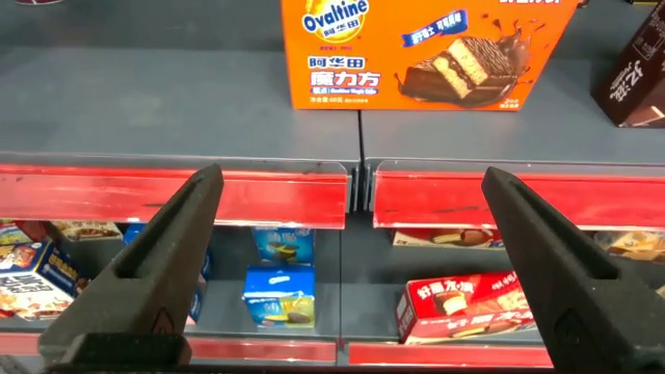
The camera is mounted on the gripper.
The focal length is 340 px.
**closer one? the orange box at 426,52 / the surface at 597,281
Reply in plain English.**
Of the orange box at 426,52 and the surface at 597,281, the one in front from the camera's view is the surface at 597,281.

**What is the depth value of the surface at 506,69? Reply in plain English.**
The surface at 506,69 lies at roughly 23.5 cm from the camera.

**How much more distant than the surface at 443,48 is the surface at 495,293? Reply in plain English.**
Compared with the surface at 443,48, the surface at 495,293 is farther from the lens by 26.1 cm.

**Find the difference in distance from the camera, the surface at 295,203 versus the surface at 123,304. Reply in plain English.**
The front-to-back separation from the surface at 123,304 back to the surface at 295,203 is 17.0 cm.

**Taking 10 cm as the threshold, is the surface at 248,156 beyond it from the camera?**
Yes

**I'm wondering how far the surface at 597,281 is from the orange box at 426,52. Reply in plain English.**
From the orange box at 426,52 to the surface at 597,281 it is 18.9 cm.

